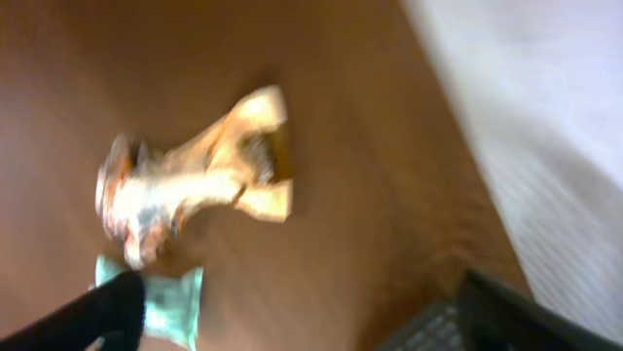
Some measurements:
Robot, how far forward along the tool axis is the teal wrapper from your fingertips (centimeters)? Round it. Return JSON. Answer: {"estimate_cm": 19}
Is the teal wrapper left or right of the gripper, and by how much (centimeters)? Round it. Return JSON. Positive means right. Answer: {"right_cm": -16}
